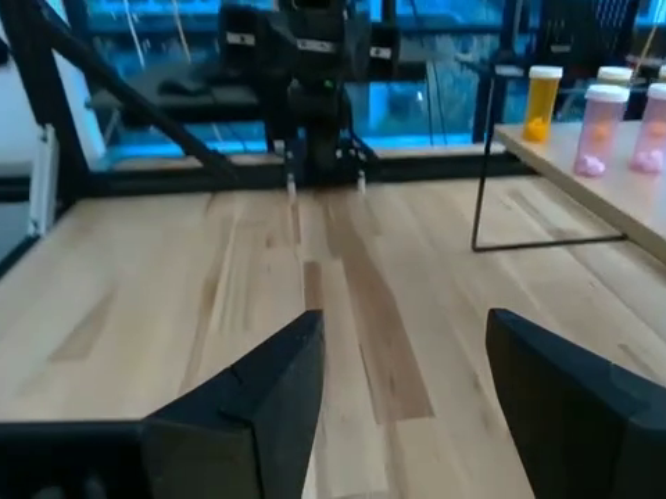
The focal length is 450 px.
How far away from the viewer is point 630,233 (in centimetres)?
26.1

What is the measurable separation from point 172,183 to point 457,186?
1.427ft

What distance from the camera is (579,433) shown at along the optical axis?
0.07 metres

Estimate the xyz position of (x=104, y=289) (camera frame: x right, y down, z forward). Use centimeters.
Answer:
(-23.2, 4.0, 47.8)

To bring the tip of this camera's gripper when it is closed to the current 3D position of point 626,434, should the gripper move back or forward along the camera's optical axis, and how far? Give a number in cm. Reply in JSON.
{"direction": "back", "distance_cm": 5.3}

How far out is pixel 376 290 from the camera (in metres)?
0.46

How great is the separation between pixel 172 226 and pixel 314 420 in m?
0.55

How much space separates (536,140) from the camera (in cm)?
40.4

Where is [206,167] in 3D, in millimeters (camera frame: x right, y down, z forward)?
(-186, -122, 683)

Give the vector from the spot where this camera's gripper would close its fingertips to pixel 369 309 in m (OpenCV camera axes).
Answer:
(0.016, 0.040, 0.324)

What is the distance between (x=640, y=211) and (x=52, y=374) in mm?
447

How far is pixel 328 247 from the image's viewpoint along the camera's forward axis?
540 millimetres

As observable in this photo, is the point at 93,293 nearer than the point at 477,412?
No

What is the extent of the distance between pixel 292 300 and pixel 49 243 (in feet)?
1.08

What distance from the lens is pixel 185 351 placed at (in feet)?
1.28

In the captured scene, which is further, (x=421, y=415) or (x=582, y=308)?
(x=582, y=308)

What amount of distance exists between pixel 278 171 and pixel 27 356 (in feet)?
1.37

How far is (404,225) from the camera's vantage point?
0.59 metres

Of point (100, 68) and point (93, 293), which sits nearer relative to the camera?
point (93, 293)

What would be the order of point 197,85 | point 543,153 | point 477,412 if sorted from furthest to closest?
point 197,85 > point 543,153 > point 477,412

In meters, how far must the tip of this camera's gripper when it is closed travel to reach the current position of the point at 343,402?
0.25

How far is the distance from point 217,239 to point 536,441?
1.717 feet

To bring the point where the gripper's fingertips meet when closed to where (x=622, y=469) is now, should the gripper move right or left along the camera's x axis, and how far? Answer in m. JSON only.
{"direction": "right", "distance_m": 0.018}

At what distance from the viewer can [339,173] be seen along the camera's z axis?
0.69 metres

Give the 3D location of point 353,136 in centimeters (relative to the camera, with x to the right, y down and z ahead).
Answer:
(3.3, -17.9, 71.3)

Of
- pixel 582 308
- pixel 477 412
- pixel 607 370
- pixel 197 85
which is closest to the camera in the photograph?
pixel 607 370

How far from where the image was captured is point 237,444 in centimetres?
5.5
